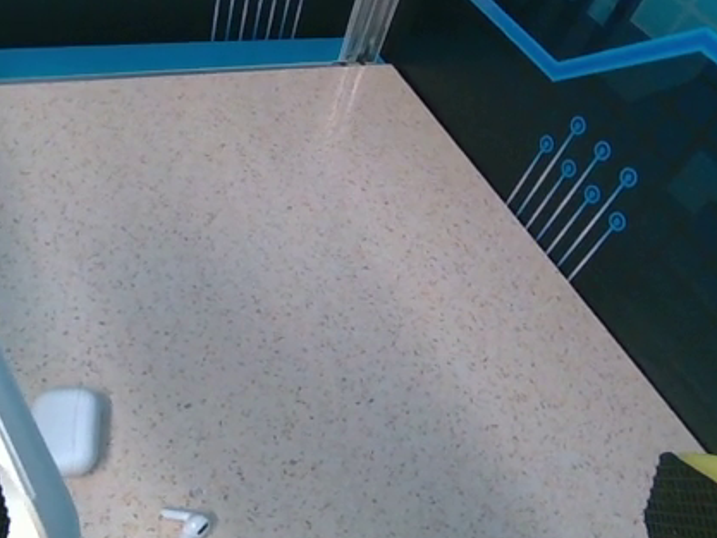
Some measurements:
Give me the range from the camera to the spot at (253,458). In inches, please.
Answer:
Its depth is about 18.6 in.
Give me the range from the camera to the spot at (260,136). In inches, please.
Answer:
Its depth is about 27.8 in.
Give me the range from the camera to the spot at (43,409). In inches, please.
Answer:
Its depth is about 17.0 in.
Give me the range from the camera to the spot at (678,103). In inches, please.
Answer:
Its depth is about 22.4 in.
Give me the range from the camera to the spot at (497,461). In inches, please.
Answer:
Its depth is about 20.9 in.
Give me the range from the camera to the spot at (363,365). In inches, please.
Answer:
Its depth is about 21.8 in.
